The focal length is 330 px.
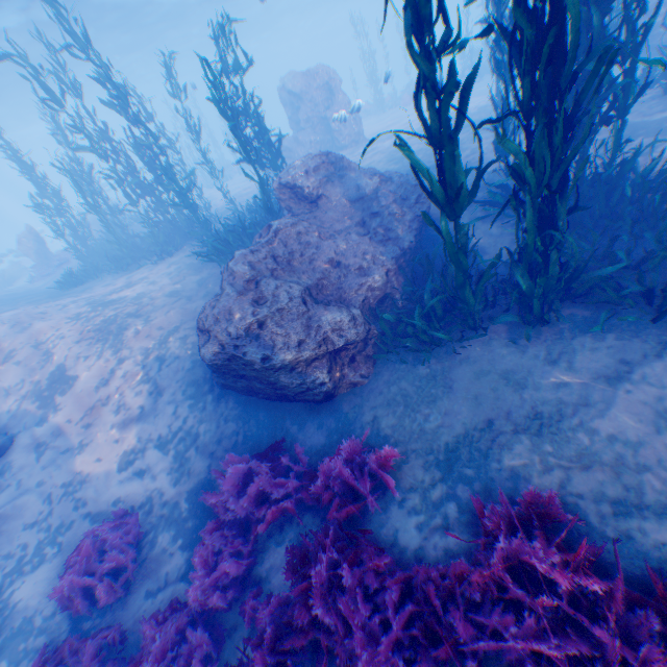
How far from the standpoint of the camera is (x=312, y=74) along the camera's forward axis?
18531mm

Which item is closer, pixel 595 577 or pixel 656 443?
pixel 595 577

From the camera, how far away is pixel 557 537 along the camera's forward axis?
3111 millimetres

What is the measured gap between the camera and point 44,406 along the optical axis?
8109 millimetres

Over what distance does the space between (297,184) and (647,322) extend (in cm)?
731

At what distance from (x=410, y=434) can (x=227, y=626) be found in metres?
3.61

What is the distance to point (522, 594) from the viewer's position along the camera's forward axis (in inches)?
112

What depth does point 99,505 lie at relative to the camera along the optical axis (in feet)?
21.2

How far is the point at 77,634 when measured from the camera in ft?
16.6

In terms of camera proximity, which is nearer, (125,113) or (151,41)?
(125,113)

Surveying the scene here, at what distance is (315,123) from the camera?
19.7 metres

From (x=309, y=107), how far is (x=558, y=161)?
19.6 meters

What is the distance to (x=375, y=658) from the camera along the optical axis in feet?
9.70

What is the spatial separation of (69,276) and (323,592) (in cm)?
1665

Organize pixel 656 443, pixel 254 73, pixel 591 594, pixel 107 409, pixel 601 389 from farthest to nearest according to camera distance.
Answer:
1. pixel 254 73
2. pixel 107 409
3. pixel 601 389
4. pixel 656 443
5. pixel 591 594

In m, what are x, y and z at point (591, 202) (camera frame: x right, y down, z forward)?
(4.50, -2.28, 5.82)

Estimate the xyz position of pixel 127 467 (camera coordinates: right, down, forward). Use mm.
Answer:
(-4171, 2714, 6758)

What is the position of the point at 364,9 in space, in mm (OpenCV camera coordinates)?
(5531, -58219, 60000)

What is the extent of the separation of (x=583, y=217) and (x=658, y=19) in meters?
11.5

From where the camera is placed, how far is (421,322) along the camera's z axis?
5.97m

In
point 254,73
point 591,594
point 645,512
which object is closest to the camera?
point 591,594

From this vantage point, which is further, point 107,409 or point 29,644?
point 107,409

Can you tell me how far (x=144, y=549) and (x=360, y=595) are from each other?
14.7ft
